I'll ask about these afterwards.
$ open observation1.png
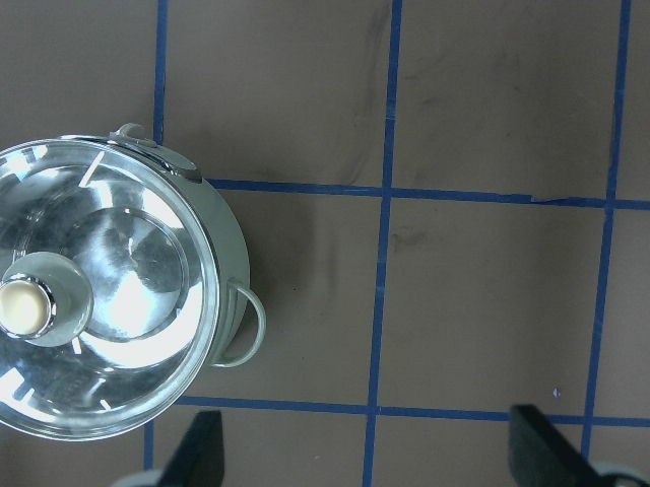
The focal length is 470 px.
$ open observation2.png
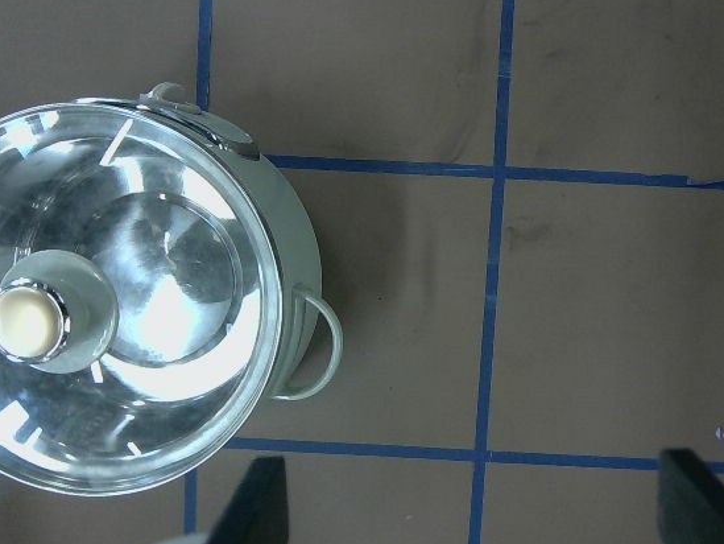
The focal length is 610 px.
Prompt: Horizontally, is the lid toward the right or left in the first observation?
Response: Left.

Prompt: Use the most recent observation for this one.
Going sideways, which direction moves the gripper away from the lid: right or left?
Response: Right.

